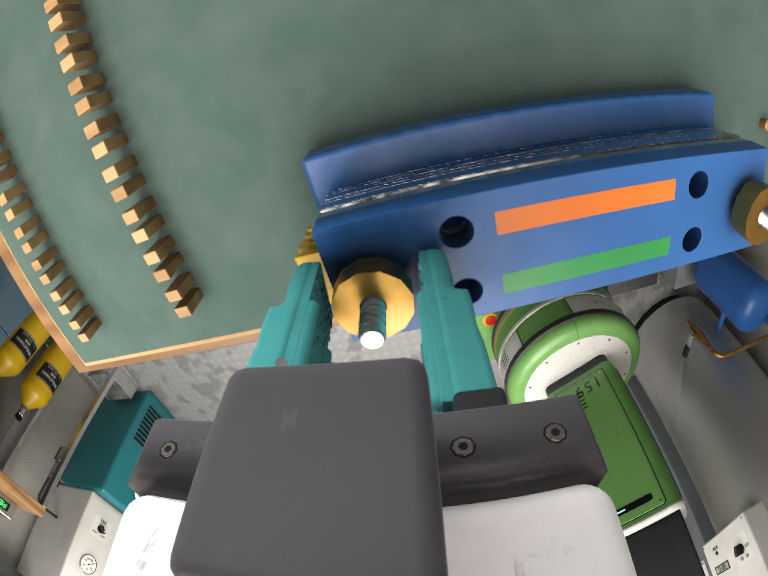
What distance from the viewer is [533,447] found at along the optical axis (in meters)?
0.062

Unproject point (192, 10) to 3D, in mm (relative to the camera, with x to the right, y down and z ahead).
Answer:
(-105, -152, 154)

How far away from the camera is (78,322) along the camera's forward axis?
0.805 ft

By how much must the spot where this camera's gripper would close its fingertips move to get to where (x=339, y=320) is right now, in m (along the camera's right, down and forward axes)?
(-0.013, 0.014, -0.008)

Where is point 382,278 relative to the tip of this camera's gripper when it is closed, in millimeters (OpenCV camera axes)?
(4, -2, -19)

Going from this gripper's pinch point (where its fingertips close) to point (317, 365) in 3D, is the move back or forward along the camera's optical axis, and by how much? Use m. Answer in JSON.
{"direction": "back", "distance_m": 0.102}

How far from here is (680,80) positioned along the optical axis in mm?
168

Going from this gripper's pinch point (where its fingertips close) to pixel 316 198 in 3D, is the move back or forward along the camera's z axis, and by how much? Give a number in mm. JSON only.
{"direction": "forward", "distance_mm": 37}

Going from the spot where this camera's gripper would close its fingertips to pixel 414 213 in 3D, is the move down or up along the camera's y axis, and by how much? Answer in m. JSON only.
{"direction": "up", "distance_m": 0.027}

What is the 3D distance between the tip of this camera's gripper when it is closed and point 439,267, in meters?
0.034

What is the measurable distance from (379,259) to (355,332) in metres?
0.031

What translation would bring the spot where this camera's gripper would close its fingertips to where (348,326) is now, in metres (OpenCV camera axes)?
(-0.010, 0.017, -0.007)

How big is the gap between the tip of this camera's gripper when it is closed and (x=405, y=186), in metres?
0.045

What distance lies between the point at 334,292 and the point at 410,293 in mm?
29

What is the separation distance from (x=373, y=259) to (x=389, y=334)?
0.031 metres

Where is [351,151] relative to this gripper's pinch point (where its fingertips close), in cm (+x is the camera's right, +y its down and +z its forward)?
(-1.2, -6.6, 2.3)

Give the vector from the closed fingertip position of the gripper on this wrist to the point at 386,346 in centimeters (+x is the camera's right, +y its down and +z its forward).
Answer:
(1.4, 22.8, 132.5)

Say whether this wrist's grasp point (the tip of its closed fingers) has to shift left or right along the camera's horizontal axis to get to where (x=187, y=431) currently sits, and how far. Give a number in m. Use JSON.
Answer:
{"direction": "left", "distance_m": 0.039}

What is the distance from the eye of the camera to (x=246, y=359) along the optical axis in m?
1.530

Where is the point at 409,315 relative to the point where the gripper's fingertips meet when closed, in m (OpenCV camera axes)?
(0.014, 0.012, -0.010)
